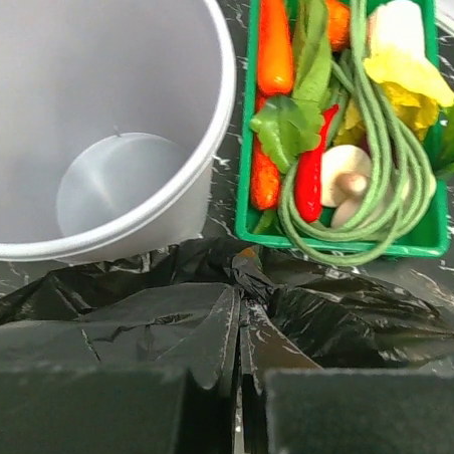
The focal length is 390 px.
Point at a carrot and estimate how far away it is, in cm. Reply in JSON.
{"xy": [274, 37], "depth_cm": 47.8}
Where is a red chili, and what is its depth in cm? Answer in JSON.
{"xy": [307, 175], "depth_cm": 45.7}
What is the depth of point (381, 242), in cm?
42.9
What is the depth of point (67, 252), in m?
0.224
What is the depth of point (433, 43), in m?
0.507
